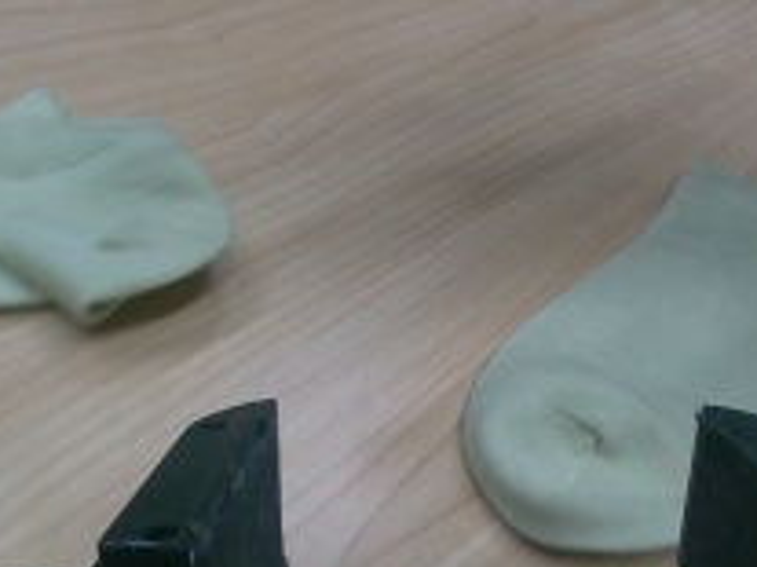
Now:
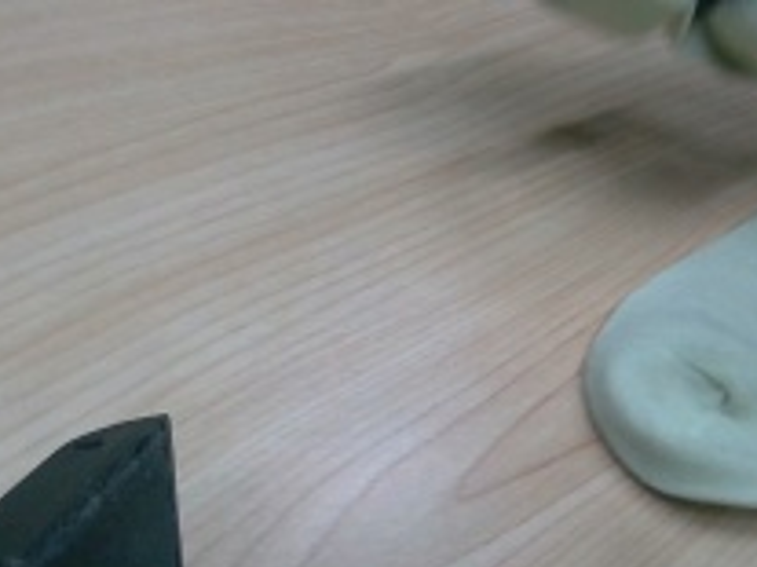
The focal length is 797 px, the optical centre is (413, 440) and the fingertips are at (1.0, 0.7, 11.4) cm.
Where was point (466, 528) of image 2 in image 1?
out of view
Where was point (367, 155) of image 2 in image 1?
[241, 220]
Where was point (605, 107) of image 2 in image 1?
[479, 146]
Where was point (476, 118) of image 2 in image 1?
[350, 169]
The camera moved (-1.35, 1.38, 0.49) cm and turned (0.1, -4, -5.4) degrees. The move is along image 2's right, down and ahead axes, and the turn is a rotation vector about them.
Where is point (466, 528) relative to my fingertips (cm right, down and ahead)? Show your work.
Same point in image 1: out of view, so can't triangulate
Depth by eye ≈ 14.4 cm
Right of the camera = (x − centre x) × depth ÷ focal length = (466 − 413) × 14.4 ÷ 797 = 1.0 cm
Down from the camera = (y − centre y) × depth ÷ focal length = (528 − 440) × 14.4 ÷ 797 = 1.6 cm
Offset = (right, down, depth) − fingertips = (1.0, 1.6, 14.4) − (1.0, 0.7, 11.4) = (0.0, 0.9, 3.0) cm
Is that point where the fingertips would close? no
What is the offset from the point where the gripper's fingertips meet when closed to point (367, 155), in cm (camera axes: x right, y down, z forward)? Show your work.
Same point in image 1: (241, 220)
Lens distortion: small
With the camera's turn undone = (241, 220) rotated by (-0.1, 4, 5.4) degrees = (319, 212)
Shift in y = 212 − 155 = 57 px
Pixels from centre = 212 − 440 = -228 px
Depth = (focal length × move down − pixels from centre × move ahead) ÷ shift = (797 × 1.38 − (-228) × 0.49) ÷ 57 = (1099.86 − (-111.72)) ÷ 57 = 1211.58 ÷ 57 = 21.3 cm
Right of the camera = (x − centre x) × depth ÷ focal length = (367 − 413) × 21.3 ÷ 797 = -1.2 cm
Down from the camera = (y − centre y) × depth ÷ focal length = (155 − 440) × 21.3 ÷ 797 = -7.6 cm
Offset = (right, down, depth) − fingertips = (-1.2, -7.6, 21.3) − (1.0, 0.7, 11.4) = (-2.2, -8.3, 9.9) cm
Is that point where the fingertips would close? no
